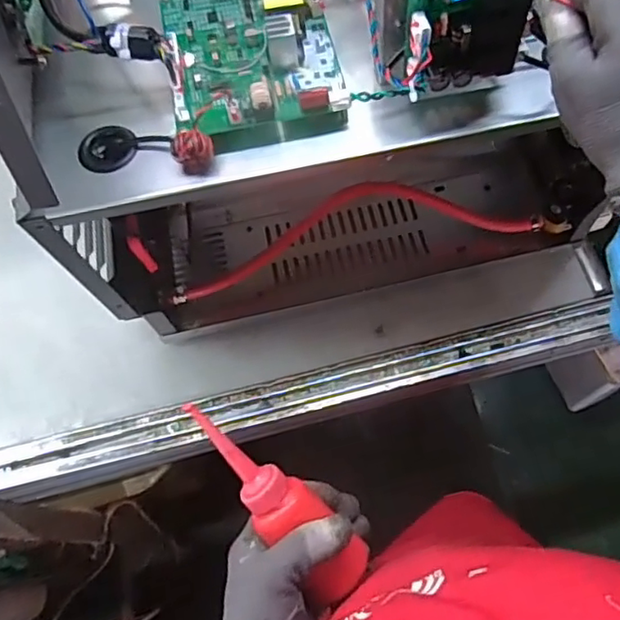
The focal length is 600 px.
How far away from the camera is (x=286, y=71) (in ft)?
1.467

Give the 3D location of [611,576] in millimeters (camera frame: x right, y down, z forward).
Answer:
(141, 122, 277)

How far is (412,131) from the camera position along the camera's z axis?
47.5 cm

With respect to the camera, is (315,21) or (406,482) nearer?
(315,21)

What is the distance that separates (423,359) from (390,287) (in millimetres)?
113

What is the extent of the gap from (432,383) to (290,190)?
0.293 meters

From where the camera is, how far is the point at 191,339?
2.296ft

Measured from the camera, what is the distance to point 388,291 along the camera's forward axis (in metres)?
0.746

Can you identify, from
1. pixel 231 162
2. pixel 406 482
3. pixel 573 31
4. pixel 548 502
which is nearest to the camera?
pixel 573 31

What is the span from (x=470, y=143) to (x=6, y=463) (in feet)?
2.069

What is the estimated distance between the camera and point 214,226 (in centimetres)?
74.6

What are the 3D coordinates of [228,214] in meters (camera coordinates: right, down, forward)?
(-0.097, -0.122, 0.750)

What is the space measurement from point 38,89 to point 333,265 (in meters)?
0.364

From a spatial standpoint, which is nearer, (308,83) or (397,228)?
(308,83)

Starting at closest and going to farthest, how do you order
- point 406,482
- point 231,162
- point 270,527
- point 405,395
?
1. point 270,527
2. point 231,162
3. point 405,395
4. point 406,482

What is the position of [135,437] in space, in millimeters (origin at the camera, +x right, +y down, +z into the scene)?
(-181, 131, 680)

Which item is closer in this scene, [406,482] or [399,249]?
[399,249]

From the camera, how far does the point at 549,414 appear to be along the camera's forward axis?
1.348m

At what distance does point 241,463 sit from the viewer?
0.411m

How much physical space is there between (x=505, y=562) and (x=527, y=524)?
115.6 centimetres

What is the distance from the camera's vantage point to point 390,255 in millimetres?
721

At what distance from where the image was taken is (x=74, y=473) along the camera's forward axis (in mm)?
675

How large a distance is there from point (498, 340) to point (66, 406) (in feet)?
1.588
